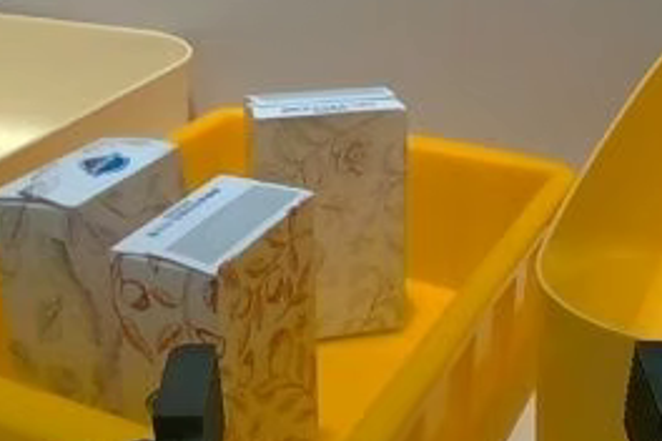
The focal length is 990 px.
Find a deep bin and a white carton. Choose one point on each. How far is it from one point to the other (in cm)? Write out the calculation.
Deep bin: at (422, 402), depth: about 26.7 cm
White carton: at (327, 141), depth: about 38.3 cm
Difference across the image: about 8.1 cm
Depth difference = 38.3 - 26.7 = 11.6 cm
Distance = sqrt(difference across the image^2 + depth difference^2) = sqrt(8.1^2 + 11.6^2) = 14.1 cm
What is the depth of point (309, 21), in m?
0.54
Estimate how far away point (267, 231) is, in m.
0.28
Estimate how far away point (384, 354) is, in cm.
40.8
